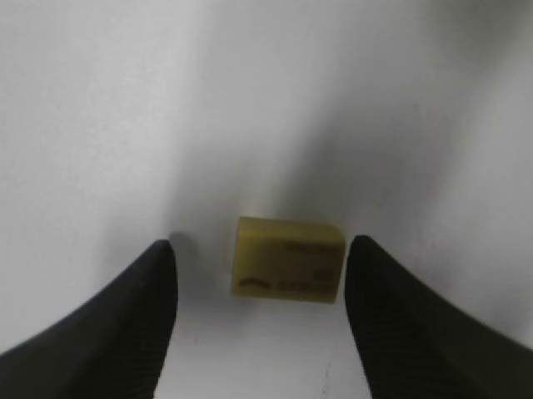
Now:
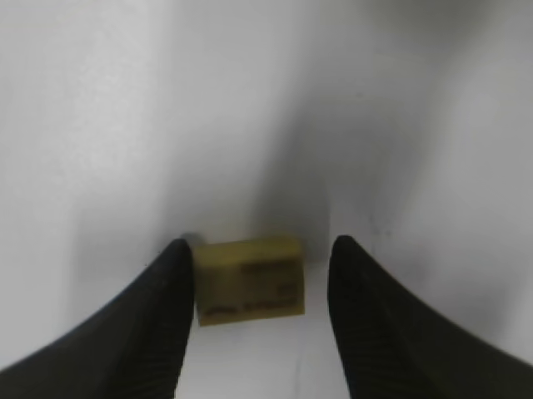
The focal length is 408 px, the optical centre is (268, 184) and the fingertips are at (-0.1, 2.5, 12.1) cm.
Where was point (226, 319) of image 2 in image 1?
[261, 293]
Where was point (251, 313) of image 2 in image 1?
[286, 293]
